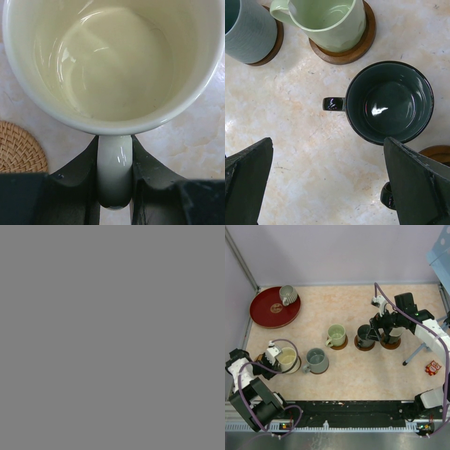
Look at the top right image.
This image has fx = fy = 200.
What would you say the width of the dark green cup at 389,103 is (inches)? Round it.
4 inches

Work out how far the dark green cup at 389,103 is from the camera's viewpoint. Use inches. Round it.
11 inches

